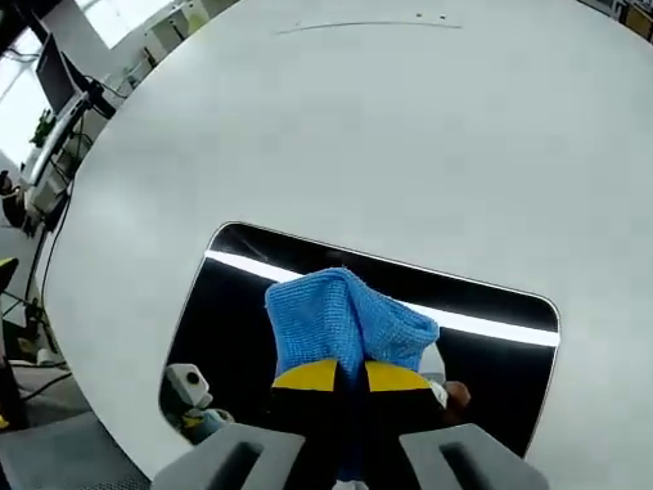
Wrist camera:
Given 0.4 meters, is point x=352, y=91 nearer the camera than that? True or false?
True
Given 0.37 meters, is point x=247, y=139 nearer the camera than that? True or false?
True
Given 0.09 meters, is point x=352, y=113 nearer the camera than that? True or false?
False
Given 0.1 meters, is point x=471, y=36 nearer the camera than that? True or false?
False
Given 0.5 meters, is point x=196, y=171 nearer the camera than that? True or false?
True
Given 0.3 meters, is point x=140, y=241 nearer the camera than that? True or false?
True
